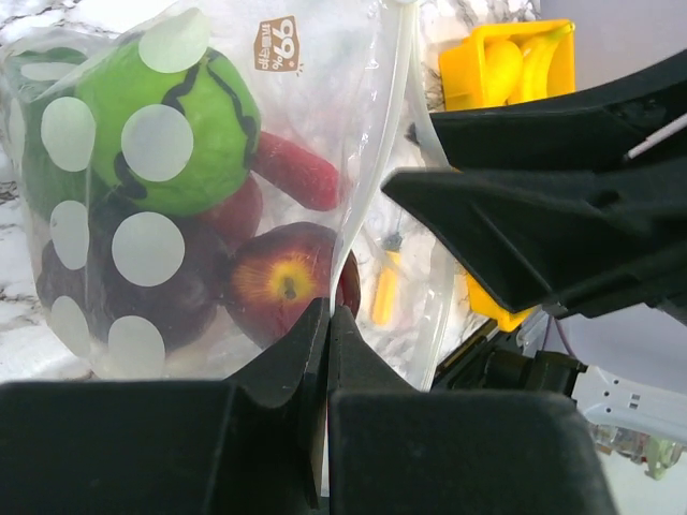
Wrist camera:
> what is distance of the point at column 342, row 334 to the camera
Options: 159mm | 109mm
109mm
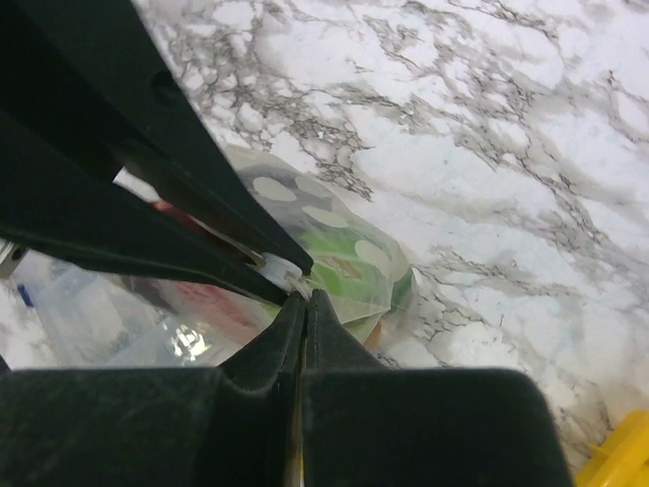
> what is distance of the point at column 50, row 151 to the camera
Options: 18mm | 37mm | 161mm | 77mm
77mm
